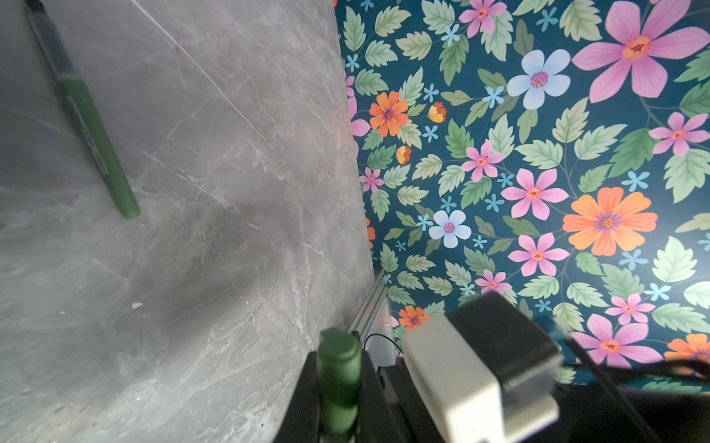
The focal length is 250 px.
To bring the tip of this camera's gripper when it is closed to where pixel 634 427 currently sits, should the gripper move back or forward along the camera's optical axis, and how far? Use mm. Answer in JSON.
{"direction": "forward", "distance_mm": 26}

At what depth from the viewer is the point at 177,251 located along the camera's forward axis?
0.660ft

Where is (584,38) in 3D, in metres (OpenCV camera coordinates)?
(0.390, -0.277, 0.395)

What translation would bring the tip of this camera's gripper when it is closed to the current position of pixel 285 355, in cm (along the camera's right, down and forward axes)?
(-6.8, 10.3, 21.9)

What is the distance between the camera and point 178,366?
19.8 centimetres

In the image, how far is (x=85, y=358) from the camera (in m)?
0.150

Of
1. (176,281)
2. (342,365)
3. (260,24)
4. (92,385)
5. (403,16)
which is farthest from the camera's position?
(403,16)

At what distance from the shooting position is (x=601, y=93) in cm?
40.5

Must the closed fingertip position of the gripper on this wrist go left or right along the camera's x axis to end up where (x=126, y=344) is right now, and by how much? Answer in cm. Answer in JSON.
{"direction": "left", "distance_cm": 14.5}

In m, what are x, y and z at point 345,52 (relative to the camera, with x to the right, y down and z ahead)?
(0.011, -0.358, 0.550)

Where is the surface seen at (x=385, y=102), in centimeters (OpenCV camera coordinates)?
(9.9, -25.3, 54.9)

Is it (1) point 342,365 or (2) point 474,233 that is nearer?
(1) point 342,365

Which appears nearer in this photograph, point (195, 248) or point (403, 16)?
point (195, 248)

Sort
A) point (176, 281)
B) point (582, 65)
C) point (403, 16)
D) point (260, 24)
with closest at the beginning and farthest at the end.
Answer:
point (176, 281)
point (260, 24)
point (582, 65)
point (403, 16)

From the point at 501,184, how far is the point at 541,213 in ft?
0.295

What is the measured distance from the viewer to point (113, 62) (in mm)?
169

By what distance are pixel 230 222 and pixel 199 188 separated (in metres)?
0.042

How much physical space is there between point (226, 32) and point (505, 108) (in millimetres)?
477

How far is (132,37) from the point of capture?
18.0 centimetres

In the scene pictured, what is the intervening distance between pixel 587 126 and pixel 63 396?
2.272ft

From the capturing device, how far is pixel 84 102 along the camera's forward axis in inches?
5.84

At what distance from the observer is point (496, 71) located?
0.454 m

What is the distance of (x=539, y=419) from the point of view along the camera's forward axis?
0.290 feet

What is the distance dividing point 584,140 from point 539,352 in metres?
0.533

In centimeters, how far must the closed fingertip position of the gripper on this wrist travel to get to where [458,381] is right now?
4.2

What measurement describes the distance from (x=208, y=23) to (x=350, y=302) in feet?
1.421

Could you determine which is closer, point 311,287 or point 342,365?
point 342,365
